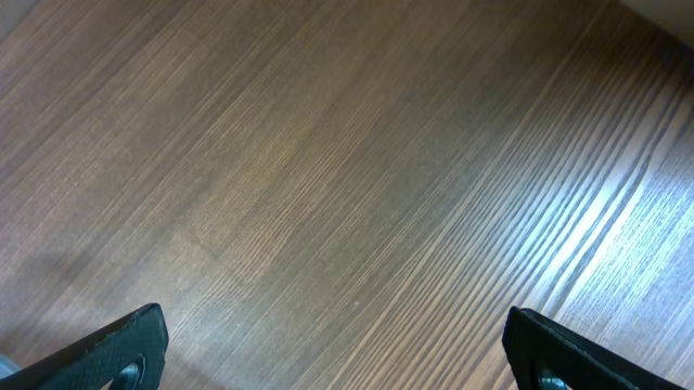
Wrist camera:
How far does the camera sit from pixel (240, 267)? Around 36.0 cm.
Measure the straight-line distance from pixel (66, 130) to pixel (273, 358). It's about 33.0 cm.
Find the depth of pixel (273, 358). Estimated at 34.8 cm.
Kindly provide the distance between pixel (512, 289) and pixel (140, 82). Straight line: 45.4 cm.
